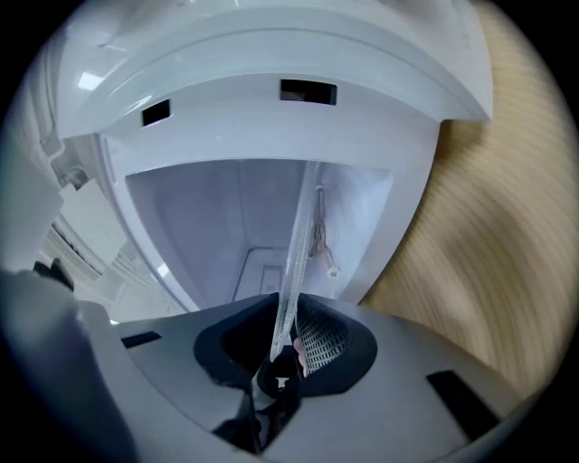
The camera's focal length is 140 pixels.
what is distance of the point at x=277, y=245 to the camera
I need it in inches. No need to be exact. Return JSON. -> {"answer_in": 17}
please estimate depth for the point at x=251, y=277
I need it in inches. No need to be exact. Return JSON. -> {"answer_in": 14}
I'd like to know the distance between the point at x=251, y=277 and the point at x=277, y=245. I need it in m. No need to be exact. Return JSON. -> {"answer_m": 0.14}
